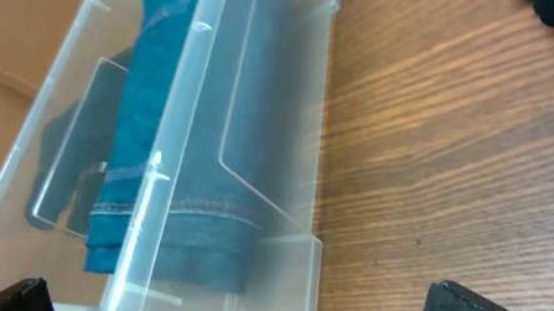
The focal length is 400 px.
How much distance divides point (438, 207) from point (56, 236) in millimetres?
320

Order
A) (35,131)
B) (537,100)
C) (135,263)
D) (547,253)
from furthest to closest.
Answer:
(35,131) → (537,100) → (547,253) → (135,263)

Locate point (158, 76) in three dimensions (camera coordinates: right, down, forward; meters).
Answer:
(-0.102, -0.068, 0.337)

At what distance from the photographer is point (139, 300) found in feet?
0.431

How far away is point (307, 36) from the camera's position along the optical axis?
0.296 m

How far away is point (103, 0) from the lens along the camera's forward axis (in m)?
0.447

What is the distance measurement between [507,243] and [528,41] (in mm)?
113

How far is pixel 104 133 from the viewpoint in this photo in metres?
0.414

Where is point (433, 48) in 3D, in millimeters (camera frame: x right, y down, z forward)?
(99, -68, 268)

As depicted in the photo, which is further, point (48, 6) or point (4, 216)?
point (48, 6)

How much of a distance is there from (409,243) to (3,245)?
0.319 metres

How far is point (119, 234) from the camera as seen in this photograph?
293 mm

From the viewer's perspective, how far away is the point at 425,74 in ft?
0.864

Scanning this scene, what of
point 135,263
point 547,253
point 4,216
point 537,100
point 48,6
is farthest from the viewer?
point 48,6

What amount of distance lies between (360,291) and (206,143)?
0.121 m

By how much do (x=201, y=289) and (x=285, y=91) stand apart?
13.3cm

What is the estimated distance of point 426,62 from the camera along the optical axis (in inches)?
10.52

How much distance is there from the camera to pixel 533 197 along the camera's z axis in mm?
194

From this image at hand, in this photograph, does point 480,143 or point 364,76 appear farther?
point 364,76

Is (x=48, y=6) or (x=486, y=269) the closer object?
(x=486, y=269)

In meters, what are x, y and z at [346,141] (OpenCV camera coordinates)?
(0.046, -0.009, 0.280)

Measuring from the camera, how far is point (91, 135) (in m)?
0.401

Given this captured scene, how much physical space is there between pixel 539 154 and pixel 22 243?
0.376 metres
